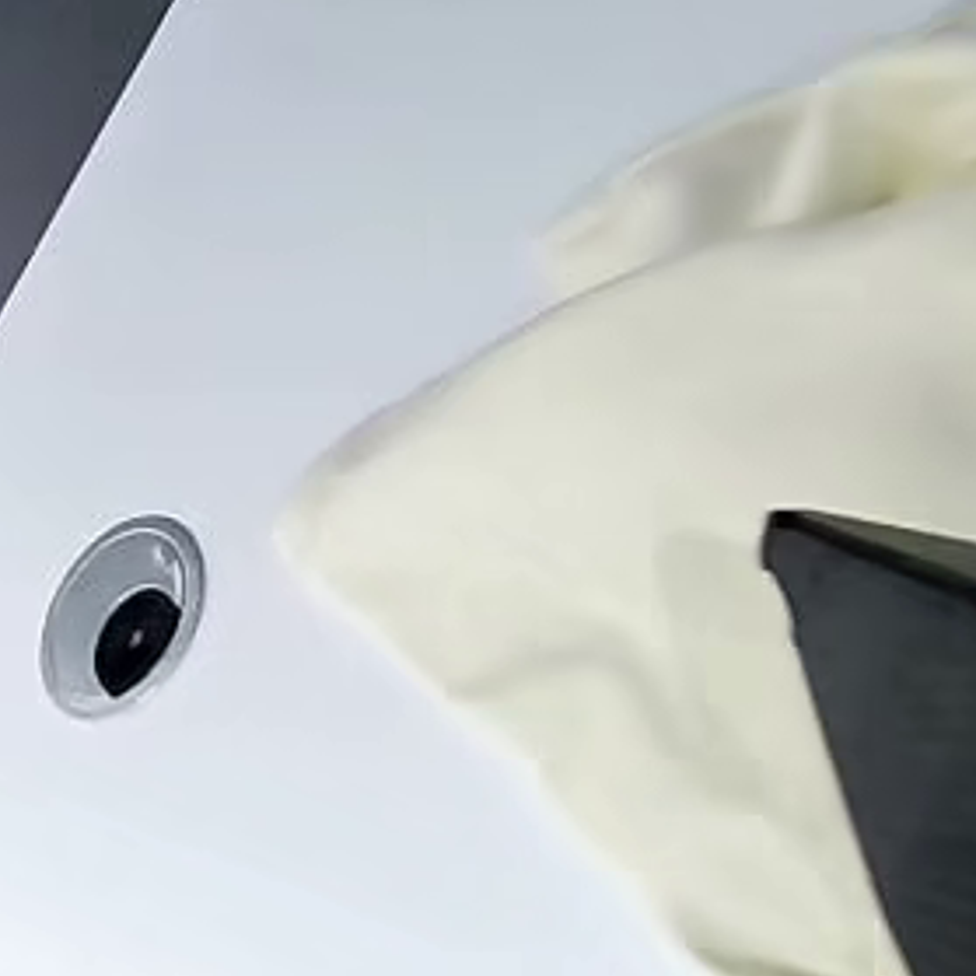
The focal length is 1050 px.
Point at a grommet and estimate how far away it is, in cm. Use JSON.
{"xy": [120, 620], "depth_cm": 32.4}
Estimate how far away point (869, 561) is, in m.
0.083
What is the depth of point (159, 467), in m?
0.348
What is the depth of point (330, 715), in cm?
26.0
